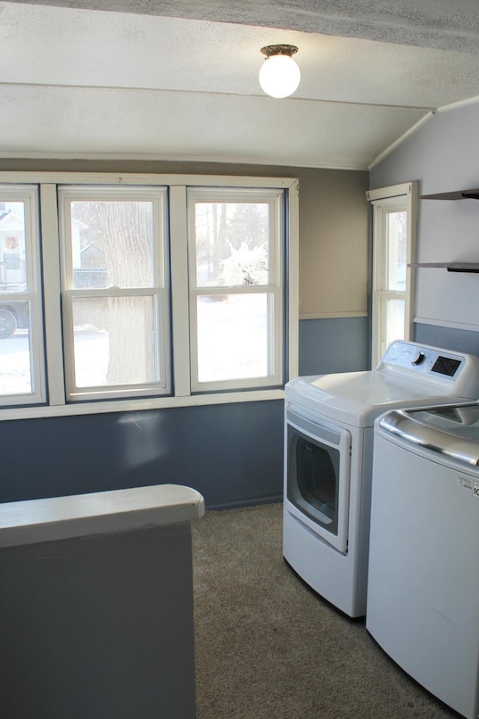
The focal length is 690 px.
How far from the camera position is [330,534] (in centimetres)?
303

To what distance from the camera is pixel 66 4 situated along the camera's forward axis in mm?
1588

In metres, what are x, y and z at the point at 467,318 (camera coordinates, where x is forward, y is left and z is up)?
(3.43, -1.12, 0.20)

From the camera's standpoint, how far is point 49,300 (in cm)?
376

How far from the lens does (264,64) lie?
2741 mm

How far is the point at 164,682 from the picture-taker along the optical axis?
1.41 meters

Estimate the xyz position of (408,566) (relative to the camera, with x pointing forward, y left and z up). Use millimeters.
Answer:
(2525, -616, -755)

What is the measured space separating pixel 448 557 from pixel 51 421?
2.34 metres

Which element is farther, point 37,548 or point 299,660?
point 299,660

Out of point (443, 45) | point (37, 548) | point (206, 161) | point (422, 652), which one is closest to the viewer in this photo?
point (37, 548)

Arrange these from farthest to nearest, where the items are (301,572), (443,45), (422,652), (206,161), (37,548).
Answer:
(206,161) → (301,572) → (422,652) → (443,45) → (37,548)

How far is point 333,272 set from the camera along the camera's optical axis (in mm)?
4321

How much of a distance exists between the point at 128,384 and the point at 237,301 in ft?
2.71

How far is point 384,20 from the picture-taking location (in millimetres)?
1712

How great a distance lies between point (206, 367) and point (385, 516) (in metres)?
1.83

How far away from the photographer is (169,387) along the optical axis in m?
4.09

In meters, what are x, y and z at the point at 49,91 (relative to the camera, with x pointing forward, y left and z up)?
(3.14, 0.86, 1.21)

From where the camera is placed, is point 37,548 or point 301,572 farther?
point 301,572

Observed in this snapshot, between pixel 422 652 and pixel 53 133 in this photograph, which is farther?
pixel 53 133

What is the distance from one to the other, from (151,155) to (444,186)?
1.59 m

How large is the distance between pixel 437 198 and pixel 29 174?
208 cm

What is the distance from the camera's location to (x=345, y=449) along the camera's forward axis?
2896 millimetres

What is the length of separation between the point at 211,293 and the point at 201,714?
2367 millimetres
